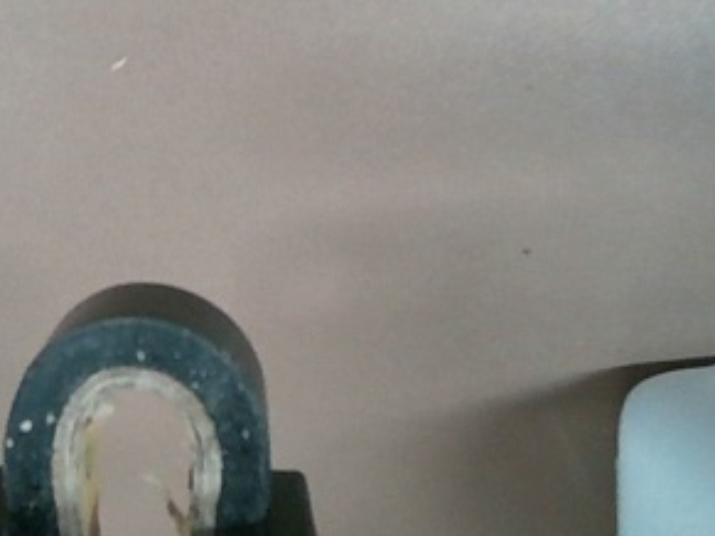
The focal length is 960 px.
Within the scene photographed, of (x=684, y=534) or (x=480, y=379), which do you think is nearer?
(x=684, y=534)

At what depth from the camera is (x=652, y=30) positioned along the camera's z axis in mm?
284

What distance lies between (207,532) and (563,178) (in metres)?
0.180

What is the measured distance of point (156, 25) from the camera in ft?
0.848

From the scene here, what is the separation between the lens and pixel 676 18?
11.20 inches

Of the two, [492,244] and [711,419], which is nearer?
[711,419]

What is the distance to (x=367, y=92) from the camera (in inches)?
10.74

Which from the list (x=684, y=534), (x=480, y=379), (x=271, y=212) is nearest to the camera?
(x=684, y=534)

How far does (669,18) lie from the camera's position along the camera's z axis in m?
0.284

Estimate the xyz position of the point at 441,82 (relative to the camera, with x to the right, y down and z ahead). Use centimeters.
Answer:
(2.3, -5.3, 27.6)

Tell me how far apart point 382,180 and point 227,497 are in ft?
0.498

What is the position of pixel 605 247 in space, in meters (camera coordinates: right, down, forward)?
(0.071, -0.007, 0.294)

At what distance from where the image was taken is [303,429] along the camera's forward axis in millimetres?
289

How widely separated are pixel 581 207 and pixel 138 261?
130mm

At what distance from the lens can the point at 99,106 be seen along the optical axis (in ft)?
0.853

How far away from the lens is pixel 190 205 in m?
0.270

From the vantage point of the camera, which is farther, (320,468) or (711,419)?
(320,468)

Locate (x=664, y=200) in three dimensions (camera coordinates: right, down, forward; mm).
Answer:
(88, -20, 294)

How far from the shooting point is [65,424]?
13.7cm

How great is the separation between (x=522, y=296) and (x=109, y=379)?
178 mm

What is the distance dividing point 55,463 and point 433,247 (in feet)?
0.542

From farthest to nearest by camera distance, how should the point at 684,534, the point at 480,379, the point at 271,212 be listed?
the point at 480,379 > the point at 271,212 > the point at 684,534
